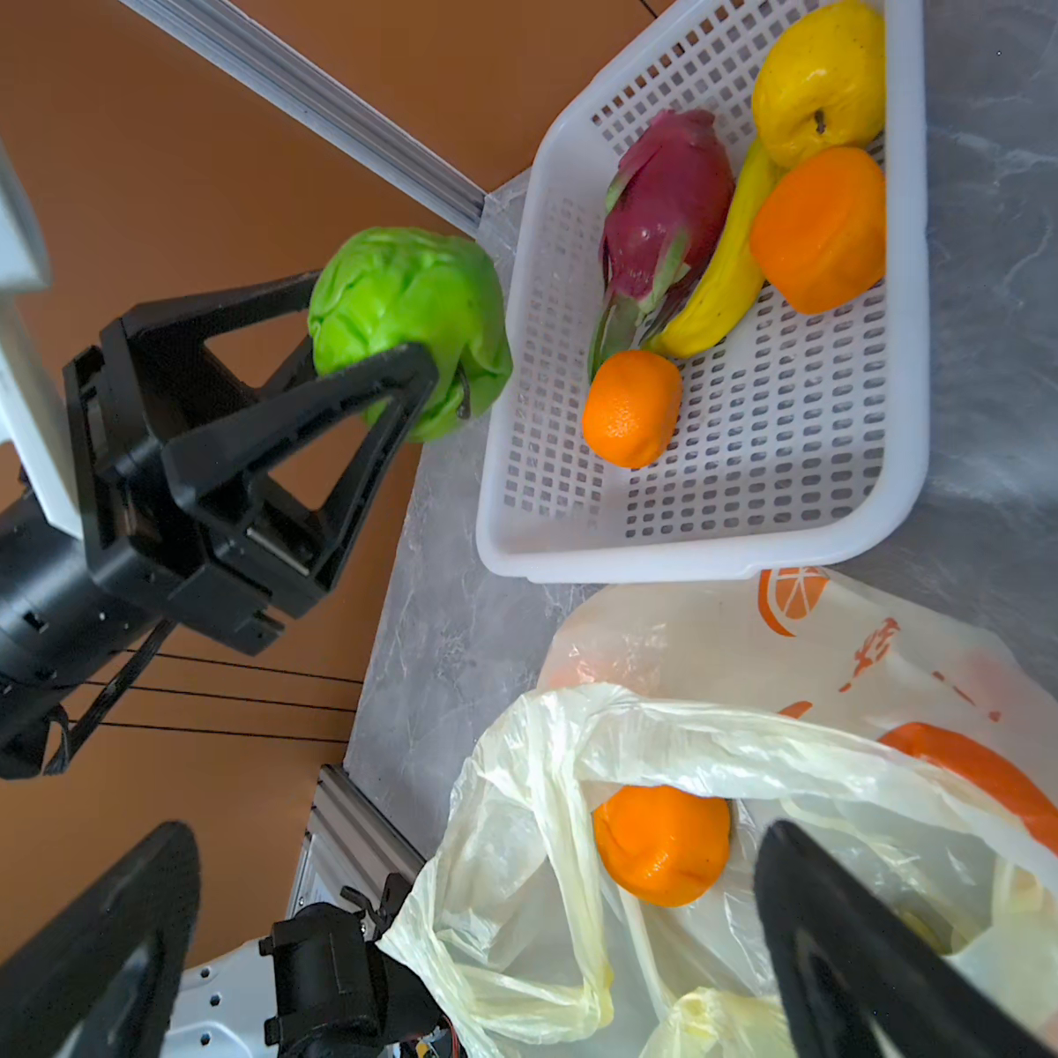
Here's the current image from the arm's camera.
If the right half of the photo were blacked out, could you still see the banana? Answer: No
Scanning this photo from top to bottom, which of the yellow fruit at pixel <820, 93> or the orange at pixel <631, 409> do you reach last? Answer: The orange
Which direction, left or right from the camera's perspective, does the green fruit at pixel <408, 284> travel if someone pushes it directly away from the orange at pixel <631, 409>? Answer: Left
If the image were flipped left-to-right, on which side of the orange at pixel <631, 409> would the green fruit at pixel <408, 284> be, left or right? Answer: Right
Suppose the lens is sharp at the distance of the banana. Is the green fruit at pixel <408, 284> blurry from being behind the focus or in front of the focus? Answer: In front of the focus
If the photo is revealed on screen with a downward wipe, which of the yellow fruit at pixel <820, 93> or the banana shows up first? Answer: The yellow fruit
